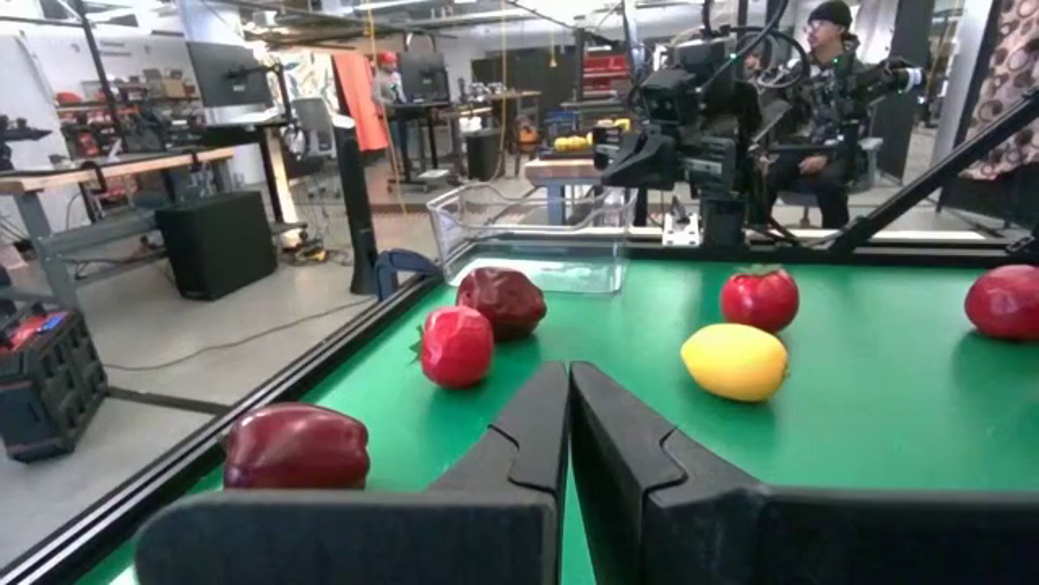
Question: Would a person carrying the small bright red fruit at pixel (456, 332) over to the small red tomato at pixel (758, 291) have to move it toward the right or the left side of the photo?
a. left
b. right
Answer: b

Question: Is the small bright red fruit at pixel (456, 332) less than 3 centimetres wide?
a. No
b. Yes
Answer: a

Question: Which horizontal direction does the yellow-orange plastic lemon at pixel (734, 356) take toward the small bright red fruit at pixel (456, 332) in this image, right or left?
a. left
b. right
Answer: a

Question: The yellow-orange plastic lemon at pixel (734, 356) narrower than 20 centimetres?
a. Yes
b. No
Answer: a

